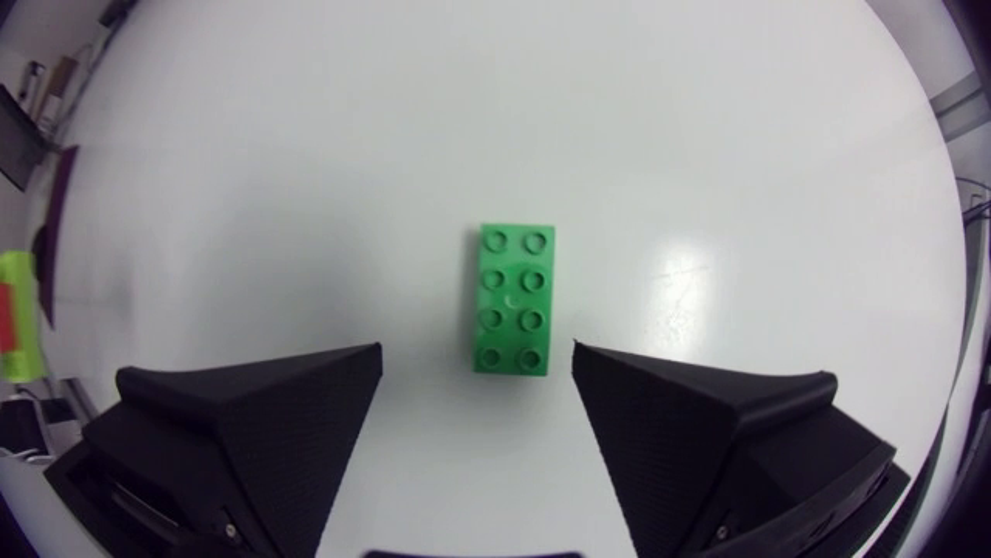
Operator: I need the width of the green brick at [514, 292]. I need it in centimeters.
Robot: 3.1
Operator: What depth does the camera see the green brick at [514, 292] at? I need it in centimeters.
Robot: 14.7
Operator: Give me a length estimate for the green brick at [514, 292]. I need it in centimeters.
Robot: 6.3
